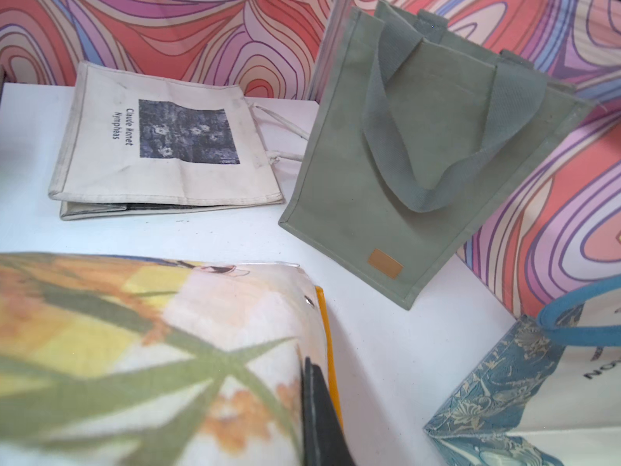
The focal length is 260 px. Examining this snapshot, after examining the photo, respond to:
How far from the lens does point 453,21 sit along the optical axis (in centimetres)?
53.4

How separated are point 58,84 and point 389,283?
30.03 inches

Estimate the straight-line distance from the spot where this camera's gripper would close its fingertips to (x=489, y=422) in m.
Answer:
0.293

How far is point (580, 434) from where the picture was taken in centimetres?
20.9

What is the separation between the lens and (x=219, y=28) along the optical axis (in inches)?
24.15

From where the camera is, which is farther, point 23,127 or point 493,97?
point 23,127

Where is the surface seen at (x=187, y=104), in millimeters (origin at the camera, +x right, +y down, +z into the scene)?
(-257, -250, 533)

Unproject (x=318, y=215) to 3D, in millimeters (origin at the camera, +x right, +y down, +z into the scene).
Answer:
(12, -27, 433)

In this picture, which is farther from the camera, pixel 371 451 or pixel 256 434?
pixel 371 451

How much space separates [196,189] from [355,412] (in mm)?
370

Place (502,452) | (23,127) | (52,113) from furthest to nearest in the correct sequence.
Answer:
(52,113)
(23,127)
(502,452)

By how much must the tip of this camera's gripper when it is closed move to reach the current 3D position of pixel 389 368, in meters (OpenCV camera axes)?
(0.107, 0.117, 0.255)

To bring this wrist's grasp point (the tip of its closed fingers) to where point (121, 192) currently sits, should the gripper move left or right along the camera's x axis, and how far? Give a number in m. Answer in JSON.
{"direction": "left", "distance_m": 0.260}

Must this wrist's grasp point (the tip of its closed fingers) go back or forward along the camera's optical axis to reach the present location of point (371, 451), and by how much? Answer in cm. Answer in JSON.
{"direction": "forward", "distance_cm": 18.9}

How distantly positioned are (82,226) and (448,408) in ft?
1.696

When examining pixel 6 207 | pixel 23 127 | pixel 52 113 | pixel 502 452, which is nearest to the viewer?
pixel 502 452

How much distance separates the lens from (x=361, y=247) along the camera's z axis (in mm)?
424

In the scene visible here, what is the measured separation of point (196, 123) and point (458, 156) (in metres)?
0.466

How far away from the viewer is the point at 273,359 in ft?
0.289

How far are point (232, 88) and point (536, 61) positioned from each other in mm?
588

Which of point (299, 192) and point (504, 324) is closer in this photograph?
point (299, 192)

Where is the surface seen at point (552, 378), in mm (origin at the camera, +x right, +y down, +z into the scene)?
(253, 142, 286)

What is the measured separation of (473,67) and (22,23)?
2.419ft

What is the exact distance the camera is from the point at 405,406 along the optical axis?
32.7cm

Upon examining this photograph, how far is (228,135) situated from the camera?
1.722 feet

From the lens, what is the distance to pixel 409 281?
1.365 feet

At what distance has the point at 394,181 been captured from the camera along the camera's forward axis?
0.336 meters
